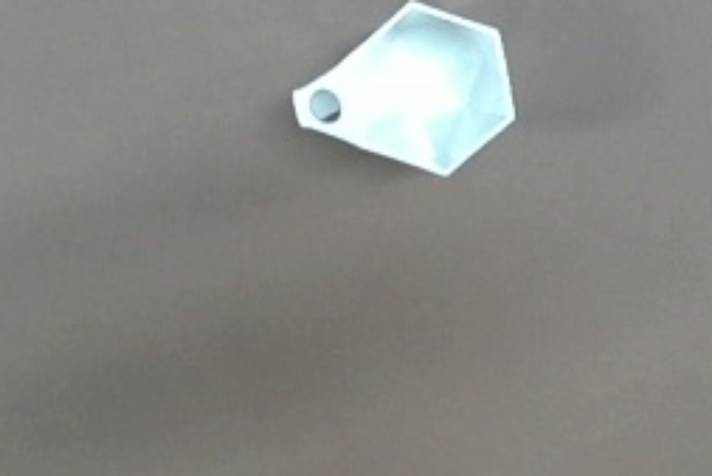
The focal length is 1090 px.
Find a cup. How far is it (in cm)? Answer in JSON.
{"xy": [415, 88], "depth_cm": 57.6}
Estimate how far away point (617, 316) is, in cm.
64.4
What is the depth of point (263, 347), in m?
0.65
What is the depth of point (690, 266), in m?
0.64
